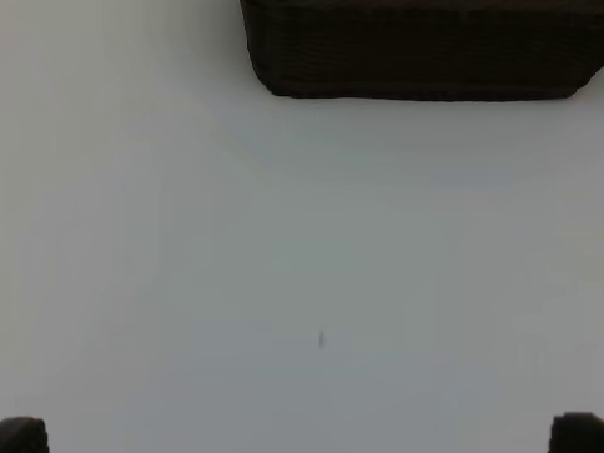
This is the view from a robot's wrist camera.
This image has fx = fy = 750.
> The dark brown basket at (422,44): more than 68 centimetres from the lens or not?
no
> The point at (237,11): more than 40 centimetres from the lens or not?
yes
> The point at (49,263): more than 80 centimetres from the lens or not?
no
